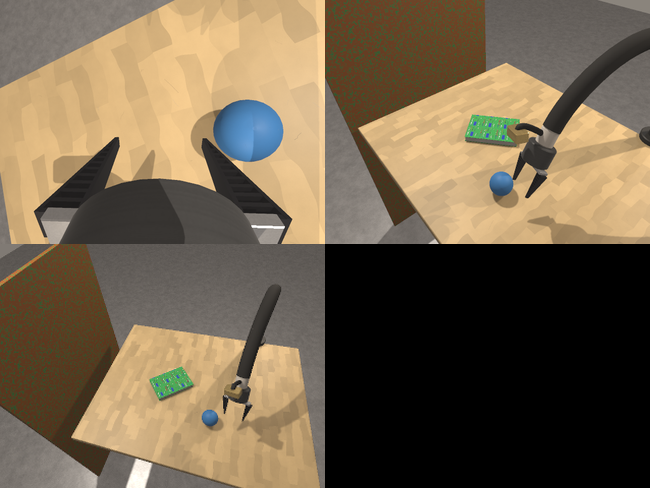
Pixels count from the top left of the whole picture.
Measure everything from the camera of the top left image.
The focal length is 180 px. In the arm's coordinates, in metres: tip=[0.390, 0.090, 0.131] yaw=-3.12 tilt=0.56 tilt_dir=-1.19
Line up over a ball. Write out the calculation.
Ball: at (248, 131)
Going straight down, the gripper lands at: (177, 141)
Gap right in the picture ≈ 0.073 m
Gap up in the picture ≈ 0.011 m
Picture right, in the arm's axes = (cos(yaw), sin(yaw)) = (cos(-3.12), sin(-3.12)) = (-1.000, -0.022)
Picture up, in the arm's axes = (-sin(yaw), cos(yaw)) = (0.022, -1.000)
Move = gap right × picture right + gap up × picture up = 0.073 × (-1.000, -0.022) + 0.011 × (0.022, -1.000) = (-0.073, -0.013) m
Goal = tip + move = (0.390, 0.090) + (-0.073, -0.013) = (0.317, 0.077) m
Length of the move = √((-0.073)² + (-0.013)²) = 0.074 m
Lined up to begin with (within 0.02 m)? 0.074 ≥ 0.02, so no
